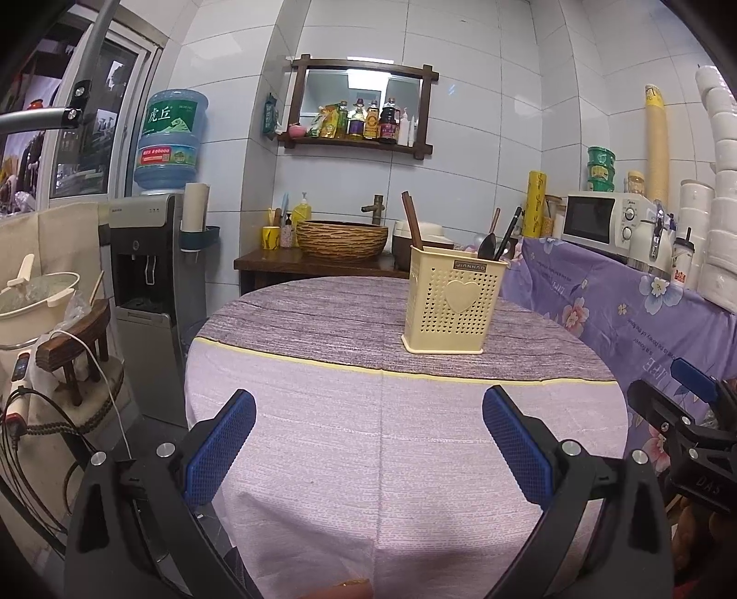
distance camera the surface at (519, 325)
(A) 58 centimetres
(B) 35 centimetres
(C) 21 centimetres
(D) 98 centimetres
A
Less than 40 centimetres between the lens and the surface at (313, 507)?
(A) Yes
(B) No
A
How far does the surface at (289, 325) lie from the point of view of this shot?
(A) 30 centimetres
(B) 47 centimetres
B
